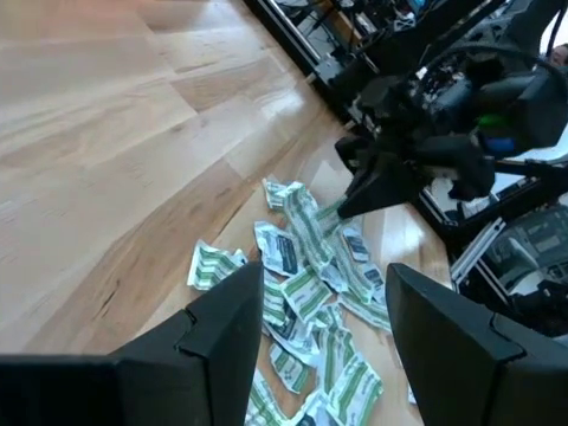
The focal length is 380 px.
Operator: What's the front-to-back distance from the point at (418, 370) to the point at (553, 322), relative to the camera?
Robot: The additional distance from the camera to the point at (553, 322), beyond the point at (418, 370), is 0.711 m.
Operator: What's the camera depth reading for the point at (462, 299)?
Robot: The distance between the lens and the point at (462, 299) is 0.078 m.
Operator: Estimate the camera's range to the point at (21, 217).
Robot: The distance from the camera to the point at (21, 217) is 0.191 m.
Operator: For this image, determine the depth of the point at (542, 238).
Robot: Relative to the camera, the point at (542, 238) sits at a depth of 2.801 m.
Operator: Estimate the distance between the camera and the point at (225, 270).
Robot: The distance from the camera to the point at (225, 270) is 0.265 m.
